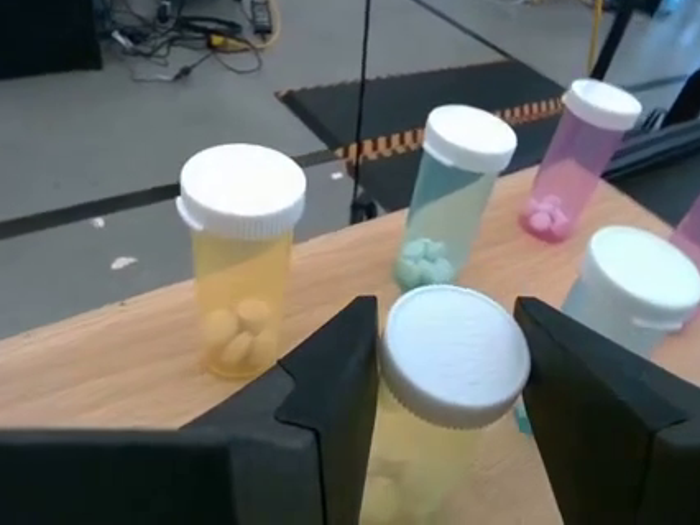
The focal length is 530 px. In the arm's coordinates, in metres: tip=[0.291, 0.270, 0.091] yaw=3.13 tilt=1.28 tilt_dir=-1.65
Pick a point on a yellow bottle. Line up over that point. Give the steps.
Yellow bottle: at (449, 364)
Spot straight below the gripper: (441, 327)
Gap right in the picture ≈ -0.004 m
Gap up in the picture ≈ -0.019 m
Picture right, in the arm's axes = (cos(yaw), sin(yaw)) = (cos(3.13), sin(3.13)) = (-1.000, 0.012)
Picture up, in the arm's axes = (-sin(yaw), cos(yaw)) = (-0.012, -1.000)
Move = gap right × picture right + gap up × picture up = -0.004 × (-1.000, 0.012) + (-0.019) × (-0.012, -1.000) = (0.004, 0.019) m
Target = tip + move = (0.291, 0.270) + (0.004, 0.019) = (0.295, 0.289) m
Distance to move = √(0.004² + 0.019²) = 0.019 m
Lined up already (within 0.02 m)? 0.019 < 0.02, so yes
